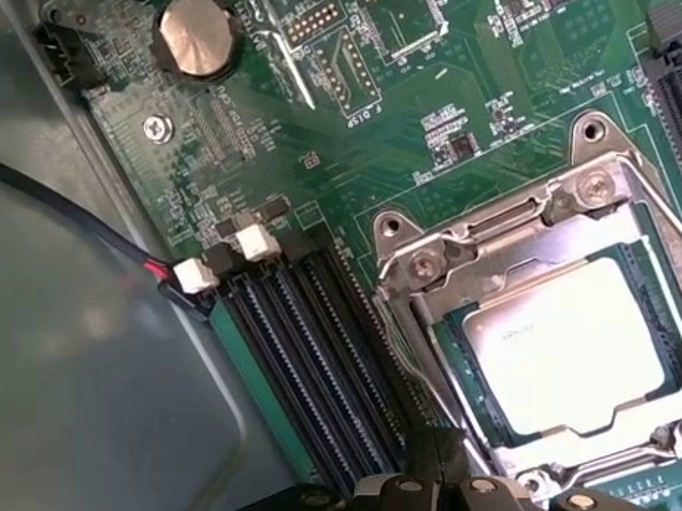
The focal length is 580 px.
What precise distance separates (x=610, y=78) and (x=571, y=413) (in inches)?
3.38

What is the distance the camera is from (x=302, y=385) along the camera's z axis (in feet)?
0.566

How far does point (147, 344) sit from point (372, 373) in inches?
2.43

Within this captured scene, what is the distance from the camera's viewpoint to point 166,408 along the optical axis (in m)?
0.151

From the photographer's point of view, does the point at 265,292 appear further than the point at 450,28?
Yes

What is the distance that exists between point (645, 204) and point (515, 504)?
0.266 ft

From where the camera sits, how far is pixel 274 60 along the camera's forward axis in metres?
0.157

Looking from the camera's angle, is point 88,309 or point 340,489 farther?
point 340,489

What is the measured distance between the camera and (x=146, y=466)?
0.446ft

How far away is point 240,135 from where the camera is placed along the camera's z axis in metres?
0.164

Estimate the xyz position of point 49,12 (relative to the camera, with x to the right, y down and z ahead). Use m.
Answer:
(-0.080, -0.067, 0.170)

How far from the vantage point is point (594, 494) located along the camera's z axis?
0.104m

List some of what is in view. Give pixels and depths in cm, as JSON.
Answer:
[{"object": "cpu", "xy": [565, 347], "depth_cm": 14.5}]

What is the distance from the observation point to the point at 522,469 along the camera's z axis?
15.5 centimetres

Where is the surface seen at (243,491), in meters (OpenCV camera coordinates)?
(-0.028, 0.067, 0.162)

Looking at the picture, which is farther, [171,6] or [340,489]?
[340,489]

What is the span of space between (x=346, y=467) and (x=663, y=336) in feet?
0.326

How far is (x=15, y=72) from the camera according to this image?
0.518 ft
